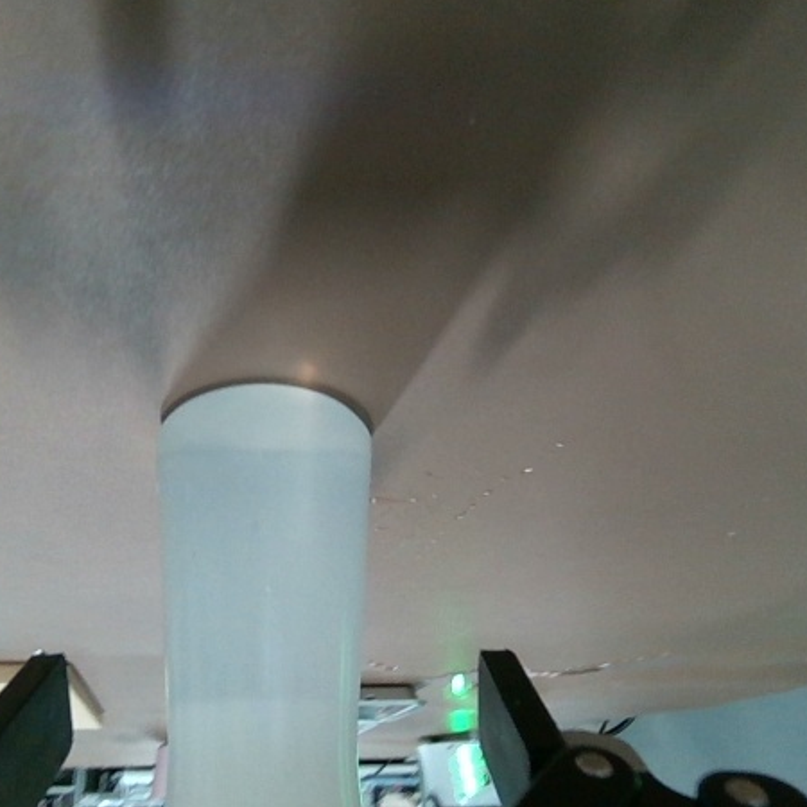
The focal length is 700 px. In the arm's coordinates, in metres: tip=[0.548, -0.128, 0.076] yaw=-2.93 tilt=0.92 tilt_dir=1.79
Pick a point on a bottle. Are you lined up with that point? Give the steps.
Bottle: at (264, 585)
Spot straight below the gripper: (280, 372)
Offset right in the image ≈ -0.004 m
Offset up in the image ≈ -0.017 m
Image right, in the arm's axes = (cos(yaw), sin(yaw)) = (cos(-2.93), sin(-2.93)) = (-0.978, -0.210)
Image up, in the arm's axes = (-sin(yaw), cos(yaw)) = (0.210, -0.978)
Move = offset right × image right + offset up × image up = -0.004 × (-0.978, -0.210) + (-0.017) × (0.210, -0.978) = (0.000, 0.017) m
Goal = tip + move = (0.548, -0.128) + (0.000, 0.017) = (0.548, -0.111) m
Distance to move = √(0.000² + 0.017²) = 0.017 m
Lined up (within 0.02 m)? 0.017 < 0.02, so yes
